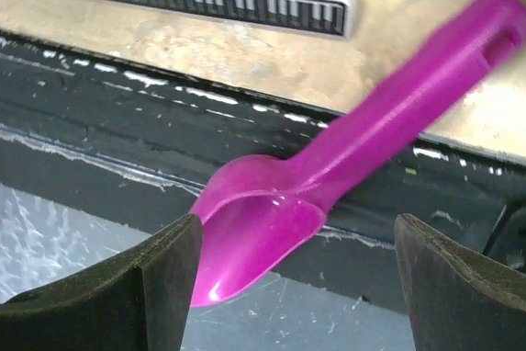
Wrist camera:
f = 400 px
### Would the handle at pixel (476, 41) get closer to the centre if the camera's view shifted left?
no

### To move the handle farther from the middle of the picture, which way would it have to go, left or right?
right

